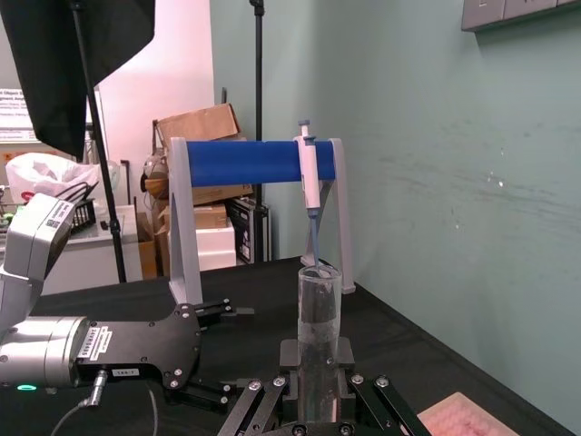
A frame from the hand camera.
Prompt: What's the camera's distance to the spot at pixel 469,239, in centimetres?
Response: 78.4

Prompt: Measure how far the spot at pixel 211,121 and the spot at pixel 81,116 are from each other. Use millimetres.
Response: 727

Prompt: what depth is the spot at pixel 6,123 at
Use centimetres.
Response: 220.7

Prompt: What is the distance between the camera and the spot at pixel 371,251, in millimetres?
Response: 1107

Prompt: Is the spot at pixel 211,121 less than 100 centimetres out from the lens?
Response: No.

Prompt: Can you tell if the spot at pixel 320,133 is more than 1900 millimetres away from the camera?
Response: No.

